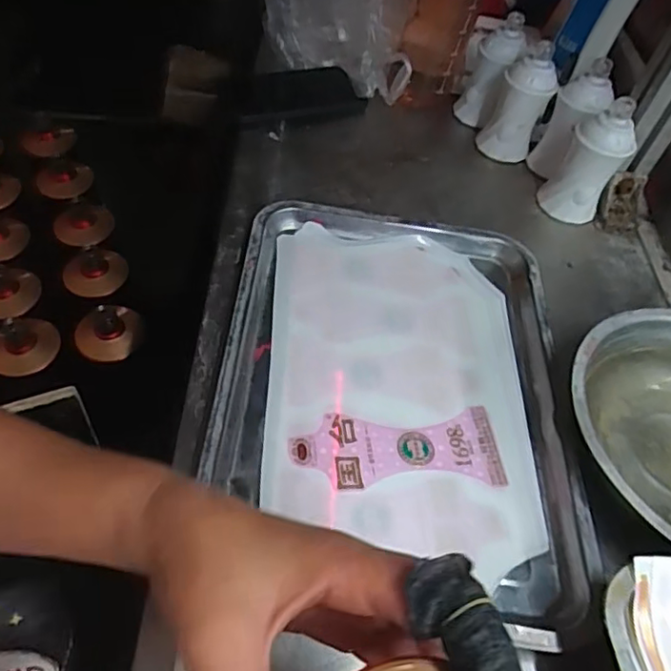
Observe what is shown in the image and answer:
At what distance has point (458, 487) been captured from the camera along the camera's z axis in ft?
1.373

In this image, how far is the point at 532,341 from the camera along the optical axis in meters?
0.497

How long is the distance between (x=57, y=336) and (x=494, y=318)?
1.613 ft

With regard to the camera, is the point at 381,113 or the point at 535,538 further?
the point at 381,113

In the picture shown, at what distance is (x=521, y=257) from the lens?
544 mm

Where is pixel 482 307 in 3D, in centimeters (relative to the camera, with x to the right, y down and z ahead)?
(12.6, -2.5, 51.9)

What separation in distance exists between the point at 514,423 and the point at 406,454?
0.297 feet

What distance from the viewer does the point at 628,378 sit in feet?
1.571

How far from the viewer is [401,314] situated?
50.1 cm

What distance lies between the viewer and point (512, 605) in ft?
1.234

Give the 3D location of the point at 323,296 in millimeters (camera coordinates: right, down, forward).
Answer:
(-11, -34, 506)

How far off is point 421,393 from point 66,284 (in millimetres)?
495

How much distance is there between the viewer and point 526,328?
0.508 m

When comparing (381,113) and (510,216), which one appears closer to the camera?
(510,216)

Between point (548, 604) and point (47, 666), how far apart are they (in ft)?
0.932

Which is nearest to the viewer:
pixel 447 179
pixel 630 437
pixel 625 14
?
pixel 630 437

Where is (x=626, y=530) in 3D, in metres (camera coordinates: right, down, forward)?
(0.189, 0.127, 0.405)

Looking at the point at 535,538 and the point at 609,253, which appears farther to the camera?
the point at 609,253

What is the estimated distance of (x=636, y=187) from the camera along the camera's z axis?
2.037ft

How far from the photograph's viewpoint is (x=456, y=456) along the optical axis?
43.3 centimetres

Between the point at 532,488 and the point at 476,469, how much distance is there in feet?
0.133

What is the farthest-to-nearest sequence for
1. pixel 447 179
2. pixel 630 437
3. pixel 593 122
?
1. pixel 447 179
2. pixel 593 122
3. pixel 630 437

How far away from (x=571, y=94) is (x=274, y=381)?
1.406ft
